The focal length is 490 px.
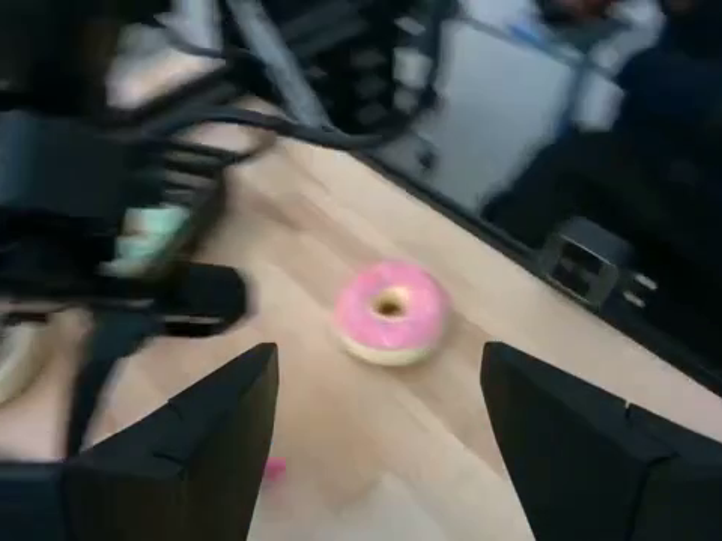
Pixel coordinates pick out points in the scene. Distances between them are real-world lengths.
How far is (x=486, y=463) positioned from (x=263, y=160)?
14.10 inches

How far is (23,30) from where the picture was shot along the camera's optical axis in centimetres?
17.3

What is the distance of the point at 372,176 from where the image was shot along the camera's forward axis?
47.8cm

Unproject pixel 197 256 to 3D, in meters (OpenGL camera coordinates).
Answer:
(-0.145, 0.013, -0.427)

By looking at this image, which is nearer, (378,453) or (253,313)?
(378,453)

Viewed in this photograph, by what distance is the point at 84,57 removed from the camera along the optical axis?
18.9 cm

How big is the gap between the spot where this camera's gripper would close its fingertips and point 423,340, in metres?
0.229

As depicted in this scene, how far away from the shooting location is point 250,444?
8.2cm

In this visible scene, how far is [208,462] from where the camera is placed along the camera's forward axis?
0.207 feet

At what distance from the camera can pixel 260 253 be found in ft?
1.394

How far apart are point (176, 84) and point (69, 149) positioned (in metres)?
0.468

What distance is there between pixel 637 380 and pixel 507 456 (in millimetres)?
285

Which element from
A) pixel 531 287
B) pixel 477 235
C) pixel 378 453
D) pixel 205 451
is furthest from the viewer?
pixel 477 235

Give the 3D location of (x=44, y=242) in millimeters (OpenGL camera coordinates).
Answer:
(-127, 11, -188)

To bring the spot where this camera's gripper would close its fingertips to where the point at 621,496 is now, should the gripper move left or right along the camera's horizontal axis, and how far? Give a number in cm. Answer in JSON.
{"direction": "right", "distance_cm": 2.9}

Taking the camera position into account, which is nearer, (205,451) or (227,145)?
(205,451)

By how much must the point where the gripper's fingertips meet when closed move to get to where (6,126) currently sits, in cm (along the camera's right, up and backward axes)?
(-12.3, 6.8, -4.6)

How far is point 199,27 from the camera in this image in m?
0.703

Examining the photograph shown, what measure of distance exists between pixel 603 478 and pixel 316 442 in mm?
271

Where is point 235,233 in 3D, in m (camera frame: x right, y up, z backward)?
(-0.115, 0.034, -0.442)

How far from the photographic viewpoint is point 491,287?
386 mm

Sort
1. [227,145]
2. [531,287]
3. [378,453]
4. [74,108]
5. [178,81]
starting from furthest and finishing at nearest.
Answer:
1. [178,81]
2. [227,145]
3. [531,287]
4. [378,453]
5. [74,108]

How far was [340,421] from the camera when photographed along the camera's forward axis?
32.6cm

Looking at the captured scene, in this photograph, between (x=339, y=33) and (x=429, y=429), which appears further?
(x=339, y=33)

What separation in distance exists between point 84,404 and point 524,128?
1.378 m

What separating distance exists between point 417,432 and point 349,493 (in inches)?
2.28

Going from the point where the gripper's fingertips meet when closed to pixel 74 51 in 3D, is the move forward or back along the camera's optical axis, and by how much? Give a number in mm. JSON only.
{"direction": "forward", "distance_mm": 75}
